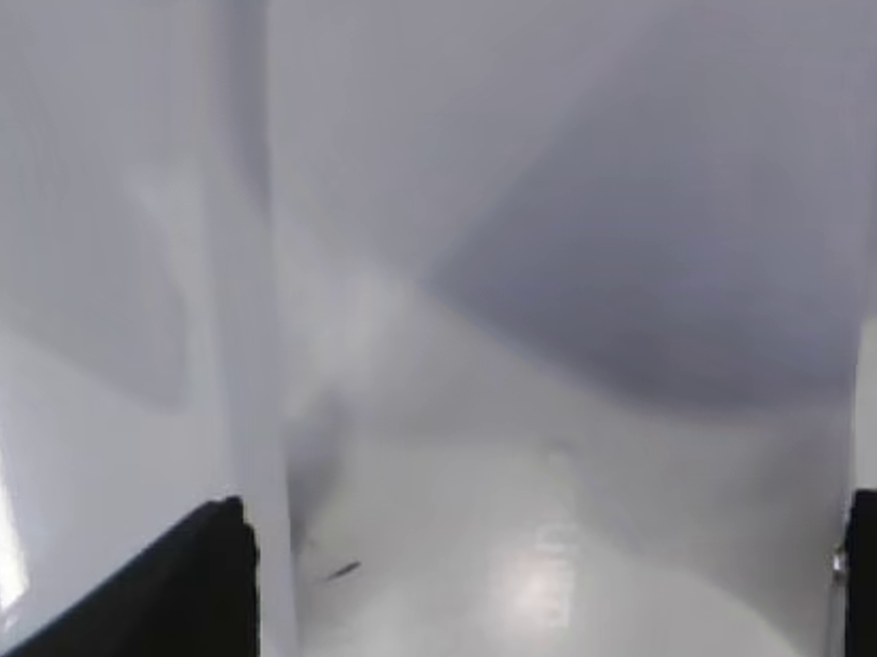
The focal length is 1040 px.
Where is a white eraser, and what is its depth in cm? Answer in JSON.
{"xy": [575, 404], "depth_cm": 11.1}
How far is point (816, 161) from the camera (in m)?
0.106
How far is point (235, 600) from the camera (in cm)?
11.1
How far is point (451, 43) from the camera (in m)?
0.108
